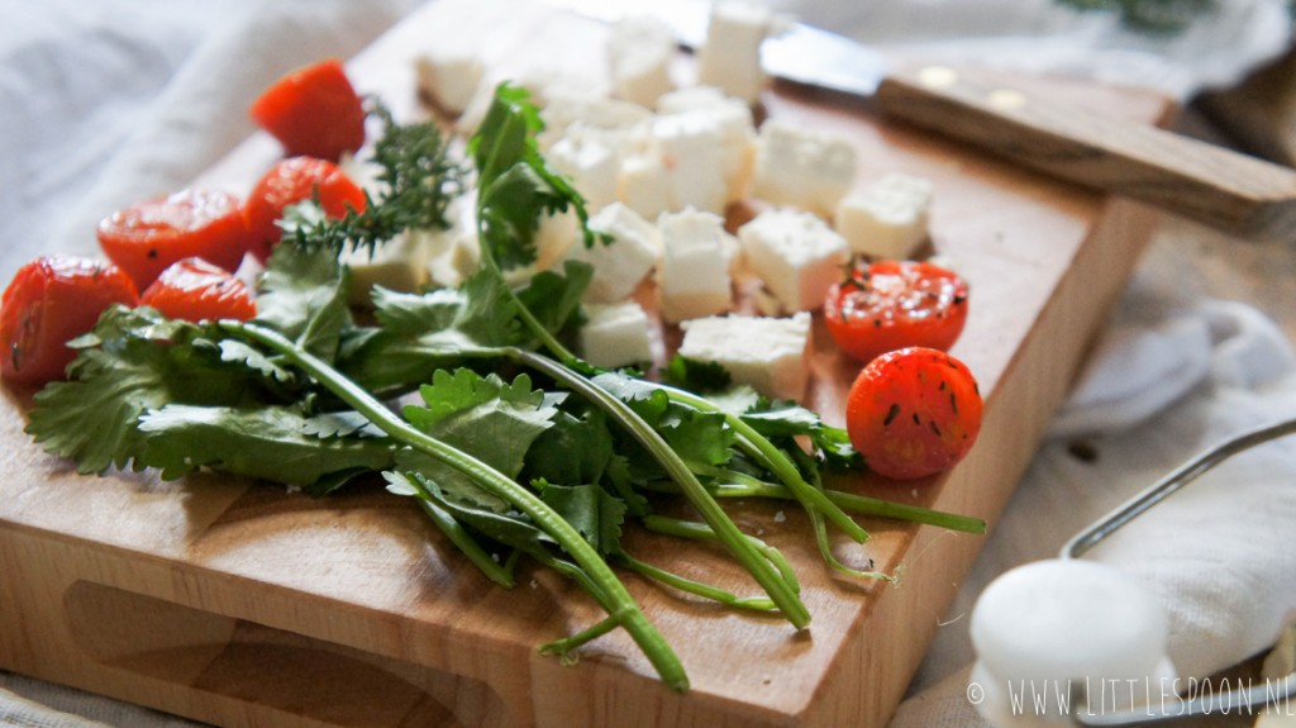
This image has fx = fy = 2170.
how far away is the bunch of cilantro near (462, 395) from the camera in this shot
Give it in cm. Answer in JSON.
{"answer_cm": 36.0}
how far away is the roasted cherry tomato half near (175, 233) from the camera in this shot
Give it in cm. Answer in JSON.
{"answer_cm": 42.2}
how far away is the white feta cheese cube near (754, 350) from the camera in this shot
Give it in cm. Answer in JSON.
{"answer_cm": 39.5}
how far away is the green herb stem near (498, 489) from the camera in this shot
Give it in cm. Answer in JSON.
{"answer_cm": 34.8}
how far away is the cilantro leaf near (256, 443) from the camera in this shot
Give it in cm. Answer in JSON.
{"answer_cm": 36.8}
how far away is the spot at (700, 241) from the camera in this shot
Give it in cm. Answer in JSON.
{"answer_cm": 41.7}
